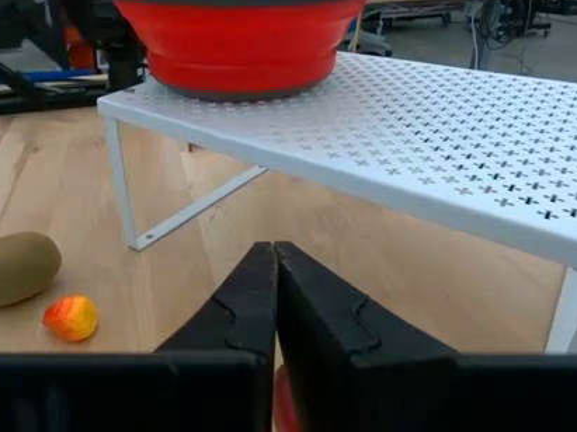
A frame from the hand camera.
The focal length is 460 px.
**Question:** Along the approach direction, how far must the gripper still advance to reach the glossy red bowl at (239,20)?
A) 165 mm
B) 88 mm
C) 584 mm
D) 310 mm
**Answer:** A

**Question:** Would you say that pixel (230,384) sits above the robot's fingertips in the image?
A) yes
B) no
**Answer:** B

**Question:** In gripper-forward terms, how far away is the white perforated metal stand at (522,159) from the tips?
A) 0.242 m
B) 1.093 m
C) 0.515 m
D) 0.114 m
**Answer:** D

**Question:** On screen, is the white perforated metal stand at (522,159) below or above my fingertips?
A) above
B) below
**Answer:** A

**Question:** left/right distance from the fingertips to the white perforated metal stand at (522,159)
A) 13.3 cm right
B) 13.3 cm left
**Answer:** A

